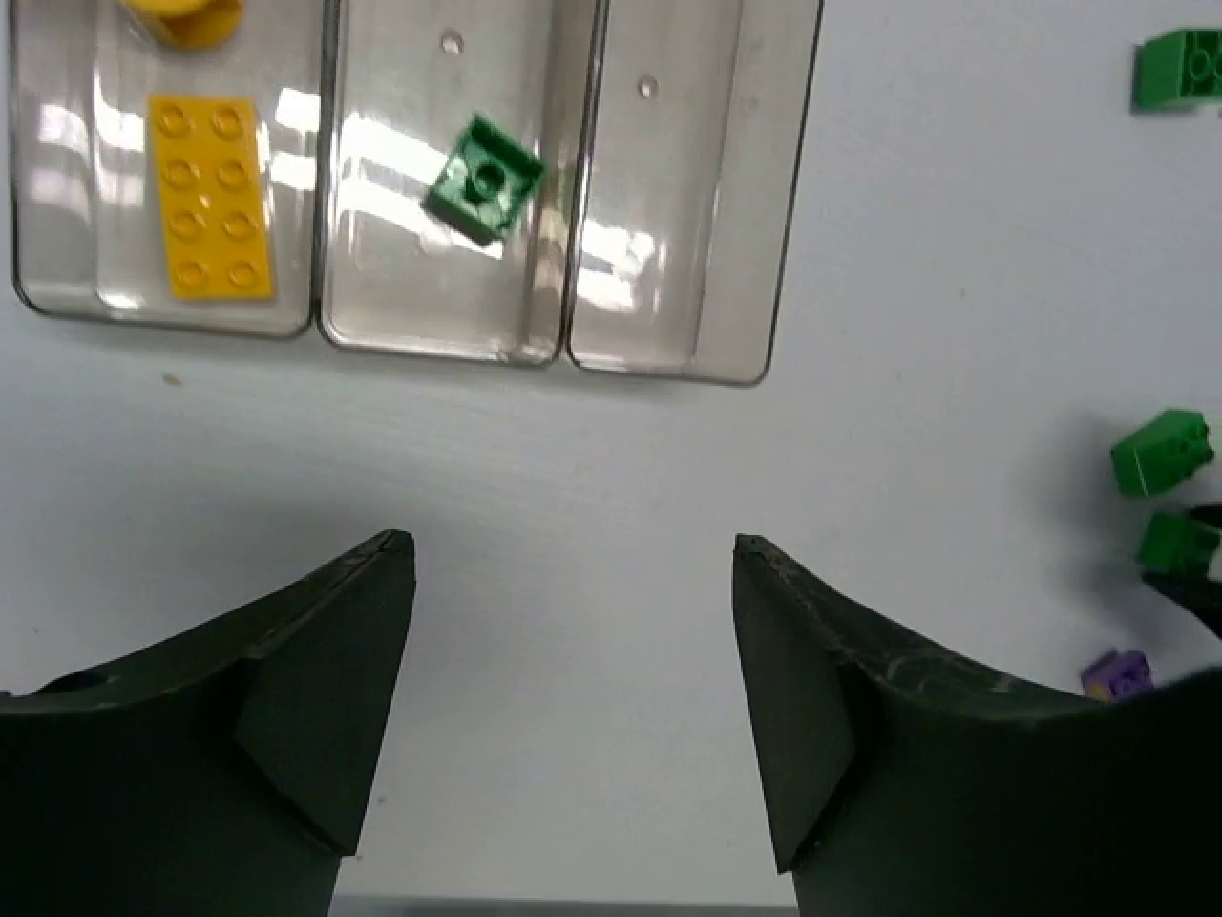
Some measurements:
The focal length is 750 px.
Suppose the tilted green square brick seen at (484, 176) is rotated so it points at the flat yellow eight-stud brick seen at (207, 195). Does it then point right or left in the camera's view?
=> left
Suppose a tracker confused the two and placed the tilted green square brick seen at (484, 176) at the flat yellow eight-stud brick seen at (207, 195)'s location. In the image, is its error toward the left or right?
=> left
